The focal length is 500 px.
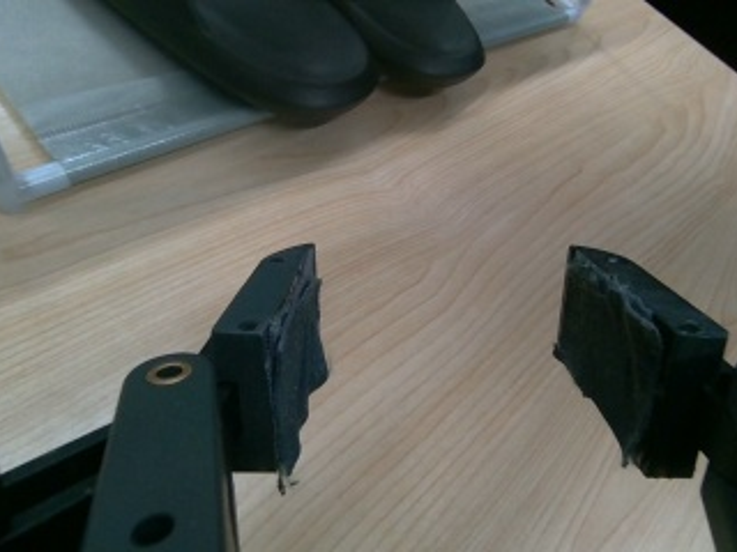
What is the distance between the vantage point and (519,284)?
256mm

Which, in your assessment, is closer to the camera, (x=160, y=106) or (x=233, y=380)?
(x=233, y=380)

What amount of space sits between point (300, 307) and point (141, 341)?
0.12m

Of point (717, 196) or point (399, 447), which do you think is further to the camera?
point (717, 196)

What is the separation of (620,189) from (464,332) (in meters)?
0.18

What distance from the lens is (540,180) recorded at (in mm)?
309

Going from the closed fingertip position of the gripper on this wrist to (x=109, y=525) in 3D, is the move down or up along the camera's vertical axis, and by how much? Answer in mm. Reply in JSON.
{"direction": "down", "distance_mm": 17}

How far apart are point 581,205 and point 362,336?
7.10 inches

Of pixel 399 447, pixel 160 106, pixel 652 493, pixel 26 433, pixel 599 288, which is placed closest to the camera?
pixel 599 288

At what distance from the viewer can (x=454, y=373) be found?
0.22 m

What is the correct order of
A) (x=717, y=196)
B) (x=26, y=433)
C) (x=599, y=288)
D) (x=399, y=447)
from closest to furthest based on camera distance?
(x=599, y=288), (x=26, y=433), (x=399, y=447), (x=717, y=196)

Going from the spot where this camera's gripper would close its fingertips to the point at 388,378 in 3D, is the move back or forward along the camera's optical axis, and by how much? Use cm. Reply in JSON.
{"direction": "forward", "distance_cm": 9.5}

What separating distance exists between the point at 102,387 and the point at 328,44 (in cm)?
19.3

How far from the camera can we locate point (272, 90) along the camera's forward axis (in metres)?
0.24

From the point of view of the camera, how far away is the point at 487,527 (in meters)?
0.18

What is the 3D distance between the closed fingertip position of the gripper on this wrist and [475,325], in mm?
128

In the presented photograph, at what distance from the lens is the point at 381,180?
269 millimetres

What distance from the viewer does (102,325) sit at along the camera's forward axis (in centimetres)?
18.6

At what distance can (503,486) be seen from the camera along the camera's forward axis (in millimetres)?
195

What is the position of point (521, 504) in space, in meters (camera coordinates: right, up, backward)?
(0.060, -0.090, -0.193)

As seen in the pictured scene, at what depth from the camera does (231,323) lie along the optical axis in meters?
0.07

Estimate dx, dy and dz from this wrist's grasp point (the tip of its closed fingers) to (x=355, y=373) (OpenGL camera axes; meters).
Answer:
(-0.020, -0.033, -0.092)

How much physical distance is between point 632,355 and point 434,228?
18.5 centimetres

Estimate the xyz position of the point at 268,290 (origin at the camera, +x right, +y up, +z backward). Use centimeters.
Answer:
(-1.7, -0.3, -8.4)

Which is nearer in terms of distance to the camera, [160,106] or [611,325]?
[611,325]

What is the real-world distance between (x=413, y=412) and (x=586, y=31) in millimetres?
426

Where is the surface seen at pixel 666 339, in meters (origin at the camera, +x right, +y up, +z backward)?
(0.045, -0.009, -0.072)
